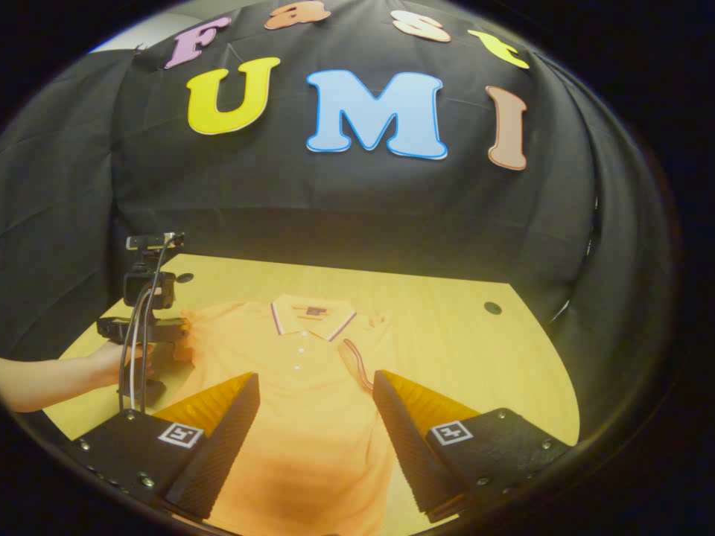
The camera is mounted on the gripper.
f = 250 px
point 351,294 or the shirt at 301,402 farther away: point 351,294
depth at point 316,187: 0.579m
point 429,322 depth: 0.502m
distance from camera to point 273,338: 0.405m
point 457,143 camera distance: 0.511m
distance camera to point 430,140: 0.513m
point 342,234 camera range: 0.637m
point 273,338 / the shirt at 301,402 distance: 0.154m
